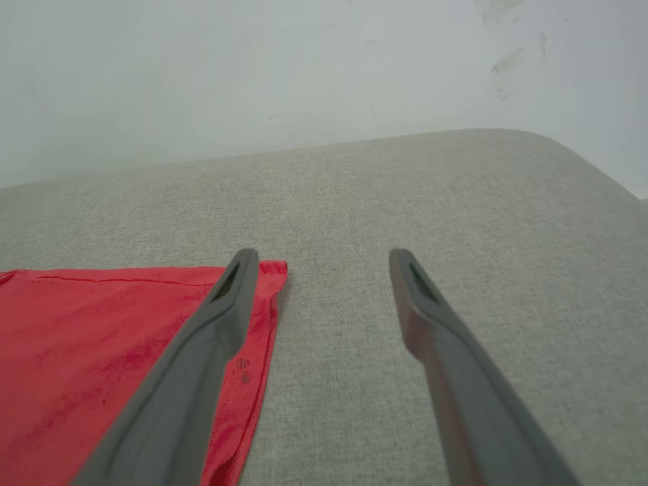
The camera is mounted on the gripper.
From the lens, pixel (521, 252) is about 0.23 m away.
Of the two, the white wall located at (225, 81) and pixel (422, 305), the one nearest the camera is pixel (422, 305).
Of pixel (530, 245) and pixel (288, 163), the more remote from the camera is pixel (288, 163).
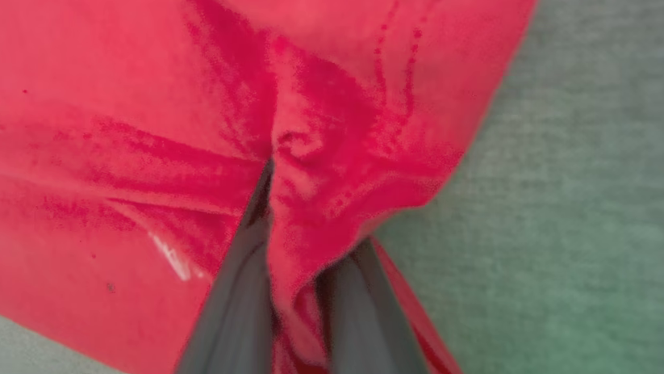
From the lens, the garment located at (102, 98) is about 0.11 m away.
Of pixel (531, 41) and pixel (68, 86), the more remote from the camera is pixel (68, 86).
